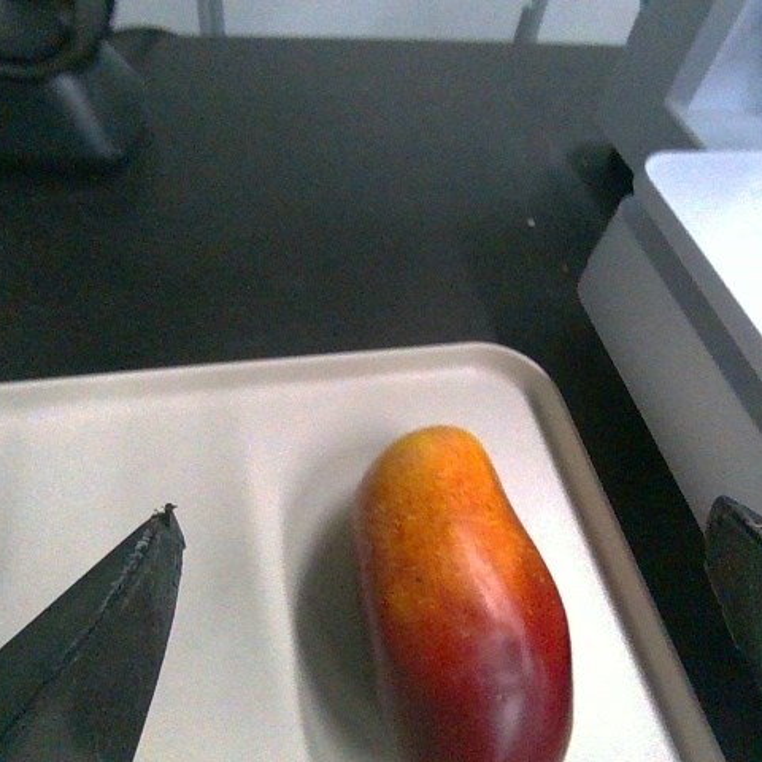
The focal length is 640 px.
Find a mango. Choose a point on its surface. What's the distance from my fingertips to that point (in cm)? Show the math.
Where the fingertips would meet: at (440, 540), depth ≈ 10.0 cm
Mango: at (464, 596), depth ≈ 17.5 cm
Forward = object depth - fingertip depth = 17.5 - 10.0 = 7.5 cm
Right of the fingertips ≈ 1.3 cm
Down from the fingertips ≈ 3.2 cm
Distance = √(forward² + right² + down²) = √(7.5² + 1.3² + 3.2²) = 8.3 cm
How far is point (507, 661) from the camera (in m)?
0.167
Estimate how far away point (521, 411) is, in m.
0.285
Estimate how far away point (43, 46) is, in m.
0.310
